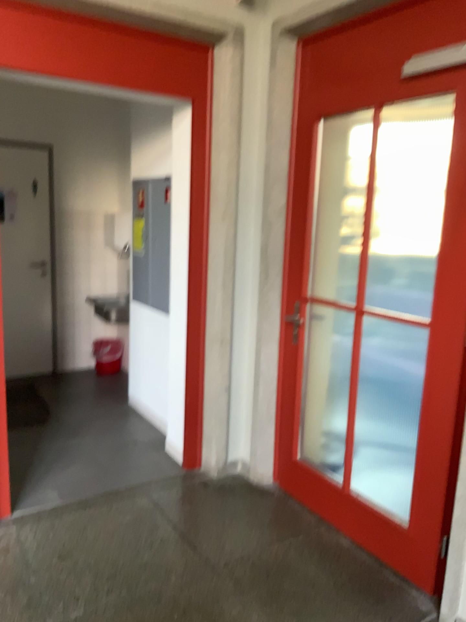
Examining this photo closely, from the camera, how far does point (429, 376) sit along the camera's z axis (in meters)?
2.04

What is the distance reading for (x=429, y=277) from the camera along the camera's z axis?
6.67ft

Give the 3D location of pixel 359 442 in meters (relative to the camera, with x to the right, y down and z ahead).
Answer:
(0.58, 0.62, 2.44)

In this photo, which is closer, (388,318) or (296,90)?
(388,318)

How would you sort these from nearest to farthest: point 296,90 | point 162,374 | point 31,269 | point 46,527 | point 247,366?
point 46,527, point 296,90, point 247,366, point 162,374, point 31,269

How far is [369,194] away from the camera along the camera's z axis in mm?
2268

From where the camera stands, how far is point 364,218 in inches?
90.4

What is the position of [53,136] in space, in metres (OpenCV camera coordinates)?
(-1.57, -1.50, 4.54)

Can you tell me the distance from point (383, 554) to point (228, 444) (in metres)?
1.09

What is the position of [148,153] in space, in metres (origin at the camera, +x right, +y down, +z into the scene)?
(-0.59, -1.08, 3.61)

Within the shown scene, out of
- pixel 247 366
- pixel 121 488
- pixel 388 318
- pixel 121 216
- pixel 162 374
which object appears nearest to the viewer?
pixel 388 318

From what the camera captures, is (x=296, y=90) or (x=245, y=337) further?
(x=245, y=337)

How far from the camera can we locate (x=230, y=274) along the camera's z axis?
294cm

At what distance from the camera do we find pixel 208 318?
2922mm

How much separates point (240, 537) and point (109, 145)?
12.2 ft

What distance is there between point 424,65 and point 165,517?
231 centimetres

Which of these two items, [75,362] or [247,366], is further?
[75,362]

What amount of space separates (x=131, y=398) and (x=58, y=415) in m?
0.56

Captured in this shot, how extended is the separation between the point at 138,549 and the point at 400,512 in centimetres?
117

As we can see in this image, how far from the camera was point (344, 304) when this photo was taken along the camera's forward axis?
275 centimetres

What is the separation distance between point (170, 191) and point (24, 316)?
2128mm

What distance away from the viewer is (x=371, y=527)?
237cm

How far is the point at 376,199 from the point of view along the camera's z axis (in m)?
2.25
